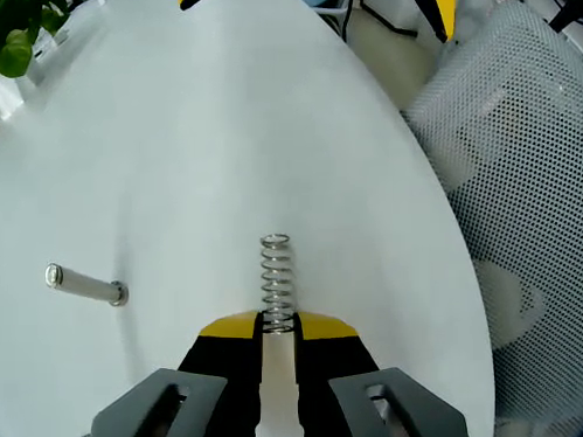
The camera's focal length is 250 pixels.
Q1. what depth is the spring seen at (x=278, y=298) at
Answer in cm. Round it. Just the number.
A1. 12

